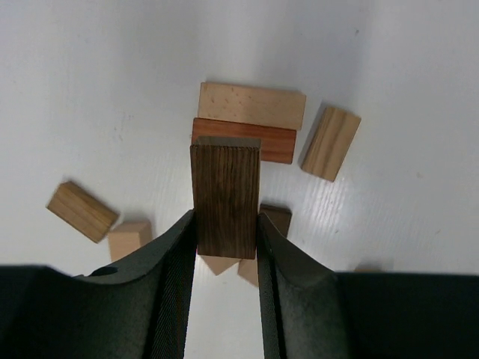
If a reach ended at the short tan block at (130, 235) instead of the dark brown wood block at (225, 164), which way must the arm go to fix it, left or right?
Right.
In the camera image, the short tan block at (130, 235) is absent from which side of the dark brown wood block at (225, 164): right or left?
Right.
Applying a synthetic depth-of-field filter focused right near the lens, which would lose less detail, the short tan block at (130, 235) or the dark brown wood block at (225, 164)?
The dark brown wood block.
